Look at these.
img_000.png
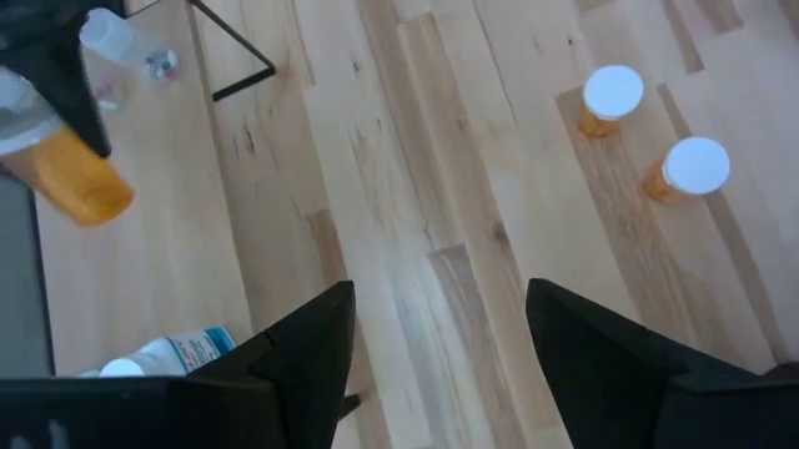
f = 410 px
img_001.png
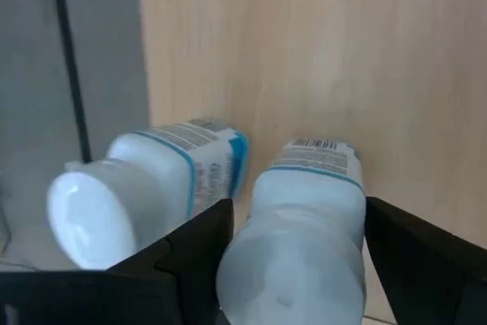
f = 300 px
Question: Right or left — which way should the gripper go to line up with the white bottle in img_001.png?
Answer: Left.

